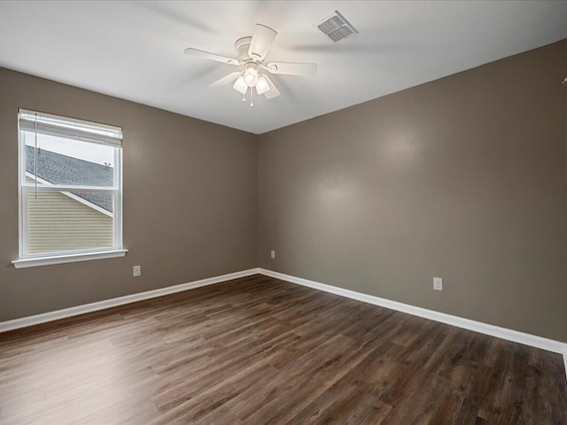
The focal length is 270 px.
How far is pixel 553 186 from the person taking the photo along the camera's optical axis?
219cm

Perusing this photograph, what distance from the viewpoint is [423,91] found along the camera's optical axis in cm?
287

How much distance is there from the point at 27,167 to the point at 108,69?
1.31 m

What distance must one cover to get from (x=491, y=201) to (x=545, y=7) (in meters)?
1.44

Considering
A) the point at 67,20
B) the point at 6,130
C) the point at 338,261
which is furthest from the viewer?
the point at 338,261

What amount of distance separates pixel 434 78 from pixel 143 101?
3325 mm

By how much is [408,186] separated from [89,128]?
366 centimetres

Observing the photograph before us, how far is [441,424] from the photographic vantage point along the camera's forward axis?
57.7 inches

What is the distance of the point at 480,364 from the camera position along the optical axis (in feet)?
6.59

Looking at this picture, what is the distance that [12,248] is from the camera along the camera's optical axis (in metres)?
2.58

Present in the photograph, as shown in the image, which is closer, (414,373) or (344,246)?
(414,373)

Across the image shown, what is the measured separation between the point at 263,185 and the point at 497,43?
339cm

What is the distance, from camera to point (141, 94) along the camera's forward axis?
10.2ft

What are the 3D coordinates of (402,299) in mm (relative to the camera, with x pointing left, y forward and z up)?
(-1342, 3046, -980)

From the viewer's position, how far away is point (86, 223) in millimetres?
3096

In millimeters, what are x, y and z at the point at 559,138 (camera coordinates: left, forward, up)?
(-2201, 2154, 587)

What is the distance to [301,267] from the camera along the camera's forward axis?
4119 mm

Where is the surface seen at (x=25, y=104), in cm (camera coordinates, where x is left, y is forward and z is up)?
(255, 265, 107)

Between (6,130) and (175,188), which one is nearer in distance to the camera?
(6,130)

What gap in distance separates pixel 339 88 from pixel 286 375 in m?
2.81

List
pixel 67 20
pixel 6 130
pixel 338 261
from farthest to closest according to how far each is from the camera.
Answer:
pixel 338 261 > pixel 6 130 > pixel 67 20

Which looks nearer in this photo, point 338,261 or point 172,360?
point 172,360

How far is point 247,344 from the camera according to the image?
231 centimetres
